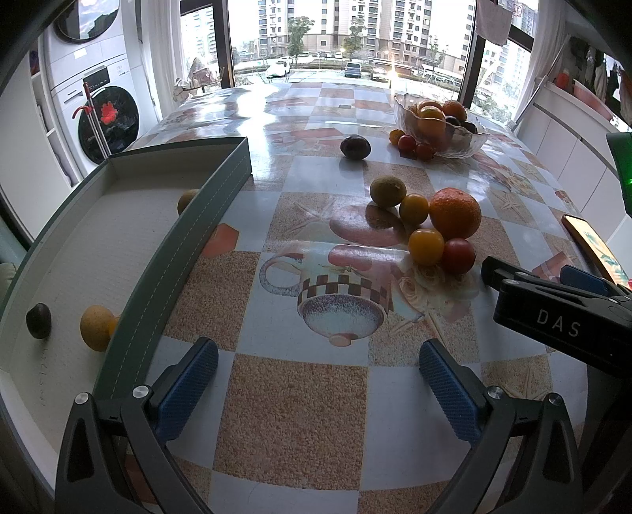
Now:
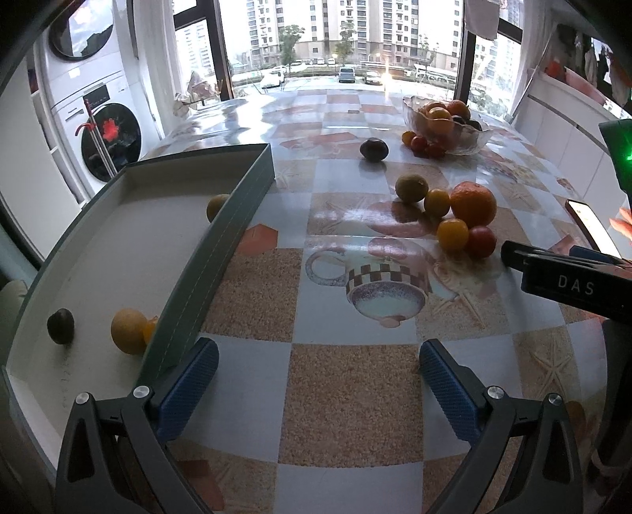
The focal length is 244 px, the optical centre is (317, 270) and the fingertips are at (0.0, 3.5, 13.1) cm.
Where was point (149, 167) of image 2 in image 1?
[131, 158]
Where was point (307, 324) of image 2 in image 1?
[253, 335]
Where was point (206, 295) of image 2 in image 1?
[169, 295]
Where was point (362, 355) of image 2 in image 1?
[305, 373]
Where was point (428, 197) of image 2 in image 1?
[404, 202]
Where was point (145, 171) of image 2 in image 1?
[127, 162]
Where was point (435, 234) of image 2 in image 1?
[406, 245]
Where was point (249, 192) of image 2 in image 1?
[220, 188]
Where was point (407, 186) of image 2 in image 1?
[382, 190]
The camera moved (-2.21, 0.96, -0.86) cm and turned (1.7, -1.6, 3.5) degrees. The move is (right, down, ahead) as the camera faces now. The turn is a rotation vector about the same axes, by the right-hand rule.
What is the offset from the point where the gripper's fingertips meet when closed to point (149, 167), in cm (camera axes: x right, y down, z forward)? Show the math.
Same point in image 1: (131, 158)
Lens distortion: too large to triangulate
Depth by eye ≈ 21.4 cm
Right of the camera ≈ -19.3 cm
Down from the camera ≈ -11.8 cm
From the fingertips = (right, down, depth) - fingertips = (-19.3, -11.8, 21.4) - (0.0, 3.5, 13.1) = (-19.3, -15.3, 8.3) cm
Would closing now pinch that exact spot? no
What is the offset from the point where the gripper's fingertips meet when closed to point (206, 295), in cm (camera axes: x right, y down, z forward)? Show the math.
Same point in image 1: (169, 295)
Lens distortion: too large to triangulate
Depth by eye ≈ 12.8 cm
Right of the camera ≈ -6.3 cm
Down from the camera ≈ 1.4 cm
From the fingertips = (right, down, depth) - fingertips = (-6.3, 1.4, 12.8) - (0.0, 3.5, 13.1) = (-6.3, -2.1, -0.3) cm
Would closing now pinch that exact spot? no
